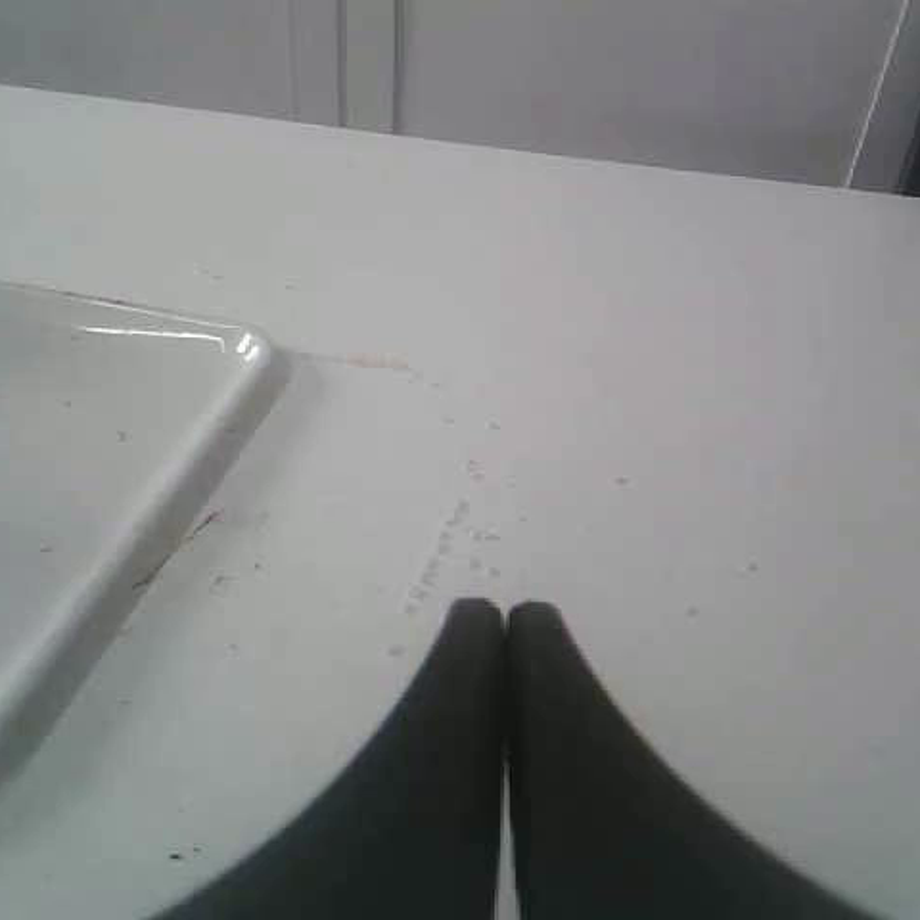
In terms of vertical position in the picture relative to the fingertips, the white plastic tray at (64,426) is further up.
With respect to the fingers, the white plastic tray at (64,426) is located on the left.
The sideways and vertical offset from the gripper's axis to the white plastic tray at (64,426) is 188 millimeters to the left and 77 millimeters down.
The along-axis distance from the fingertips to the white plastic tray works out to 290 millimeters.
